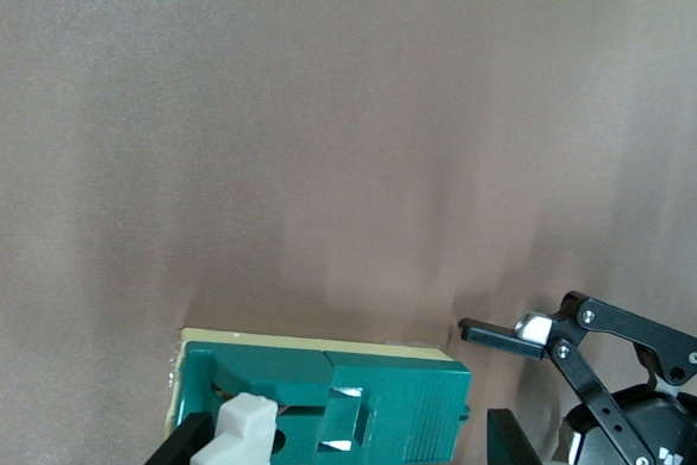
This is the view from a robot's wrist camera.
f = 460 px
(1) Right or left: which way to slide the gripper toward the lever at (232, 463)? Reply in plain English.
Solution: Measured against the claw, the lever at (232, 463) lies left.
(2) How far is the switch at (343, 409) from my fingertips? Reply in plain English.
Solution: Distance from the claw tips to the switch at (343, 409) is estimated at 1.0 centimetres.
